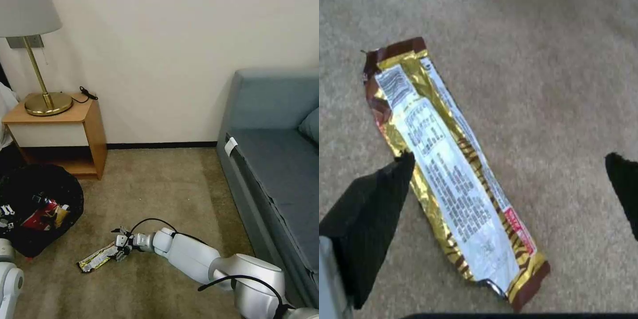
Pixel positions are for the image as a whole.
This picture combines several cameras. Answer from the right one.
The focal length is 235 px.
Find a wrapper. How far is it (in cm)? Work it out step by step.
Location: (453, 180)
Opposite edges: (416, 196), (485, 157)
Apparent span = √((485 − 416)² + (196 − 157)²) = 79 px
Physical span ≈ 6.5 cm
Depth = focal length × physical span ÷ apparent span = 235 × 6.5 ÷ 79 = 19.3 cm
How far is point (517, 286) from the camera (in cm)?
17.6
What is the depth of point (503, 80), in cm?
26.8
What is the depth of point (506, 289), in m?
0.17
